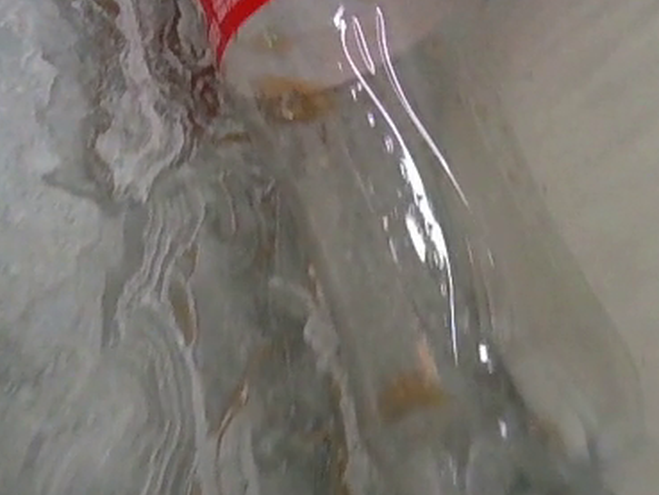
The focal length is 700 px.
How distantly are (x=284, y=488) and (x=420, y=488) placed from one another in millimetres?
39

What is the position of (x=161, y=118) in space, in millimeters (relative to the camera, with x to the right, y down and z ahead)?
(-42, -32, 176)

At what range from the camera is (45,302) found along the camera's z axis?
148 mm

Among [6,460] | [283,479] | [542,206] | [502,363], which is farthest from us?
[502,363]

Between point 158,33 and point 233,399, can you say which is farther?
point 158,33

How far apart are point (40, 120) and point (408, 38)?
0.085 m

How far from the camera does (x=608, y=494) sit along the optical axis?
206 millimetres

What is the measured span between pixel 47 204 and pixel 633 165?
130 mm

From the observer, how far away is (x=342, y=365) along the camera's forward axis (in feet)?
0.583

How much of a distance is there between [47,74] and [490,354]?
5.47 inches

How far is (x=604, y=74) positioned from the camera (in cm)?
16.1

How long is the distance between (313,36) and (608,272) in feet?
0.289

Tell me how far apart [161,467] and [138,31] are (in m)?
0.109

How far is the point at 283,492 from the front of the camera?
15.9 centimetres

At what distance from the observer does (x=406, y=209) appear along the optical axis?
203 millimetres

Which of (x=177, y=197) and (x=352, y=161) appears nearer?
(x=177, y=197)

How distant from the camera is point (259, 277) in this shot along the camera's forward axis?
0.174 metres

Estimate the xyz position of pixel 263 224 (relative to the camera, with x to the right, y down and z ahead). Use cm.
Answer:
(-1.7, -0.6, 18.0)

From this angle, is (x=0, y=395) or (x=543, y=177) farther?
(x=543, y=177)

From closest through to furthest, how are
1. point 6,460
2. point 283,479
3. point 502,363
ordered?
point 6,460, point 283,479, point 502,363

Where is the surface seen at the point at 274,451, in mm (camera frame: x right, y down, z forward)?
(-13, 48, 161)

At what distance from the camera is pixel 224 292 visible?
0.169 meters

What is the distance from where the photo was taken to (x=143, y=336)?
0.156 meters
